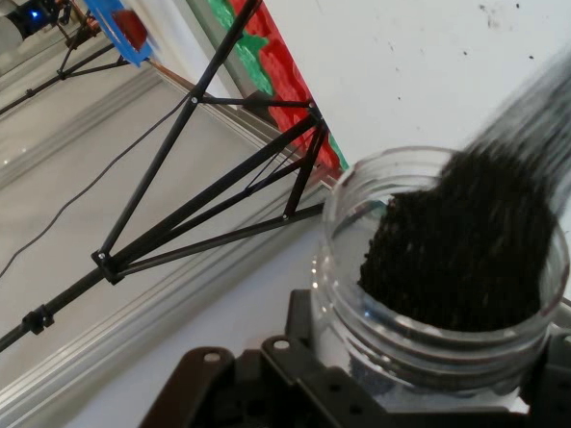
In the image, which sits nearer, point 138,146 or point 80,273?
point 80,273

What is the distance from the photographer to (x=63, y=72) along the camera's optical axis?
9.999ft

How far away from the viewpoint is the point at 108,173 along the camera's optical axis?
6.527ft

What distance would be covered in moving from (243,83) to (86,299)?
0.600 metres

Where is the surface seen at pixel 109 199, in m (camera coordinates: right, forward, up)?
(-0.547, 1.818, 0.045)

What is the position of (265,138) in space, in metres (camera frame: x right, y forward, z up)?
(-0.051, 1.467, 0.190)

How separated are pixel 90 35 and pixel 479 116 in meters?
3.184

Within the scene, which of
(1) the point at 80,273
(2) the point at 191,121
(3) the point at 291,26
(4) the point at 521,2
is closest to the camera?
(4) the point at 521,2

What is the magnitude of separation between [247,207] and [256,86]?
26.2 cm

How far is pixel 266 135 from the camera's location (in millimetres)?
1464

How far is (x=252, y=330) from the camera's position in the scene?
1024 mm

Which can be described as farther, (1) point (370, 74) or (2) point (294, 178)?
(2) point (294, 178)

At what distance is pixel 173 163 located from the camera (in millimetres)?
1785

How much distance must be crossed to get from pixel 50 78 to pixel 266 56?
97.66 inches

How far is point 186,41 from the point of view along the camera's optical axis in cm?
134.2

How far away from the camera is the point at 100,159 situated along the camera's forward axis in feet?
7.018

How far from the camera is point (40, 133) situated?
8.400 ft
